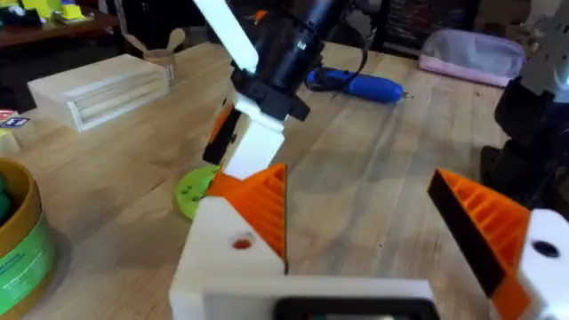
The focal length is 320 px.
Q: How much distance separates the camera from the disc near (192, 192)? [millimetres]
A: about 390 millimetres
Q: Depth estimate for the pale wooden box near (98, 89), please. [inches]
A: about 21.5 inches
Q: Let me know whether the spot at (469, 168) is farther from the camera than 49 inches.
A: no
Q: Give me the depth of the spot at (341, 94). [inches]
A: about 27.2 inches
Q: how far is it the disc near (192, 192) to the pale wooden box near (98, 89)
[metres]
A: about 0.301 metres
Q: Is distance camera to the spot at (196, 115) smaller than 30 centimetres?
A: no
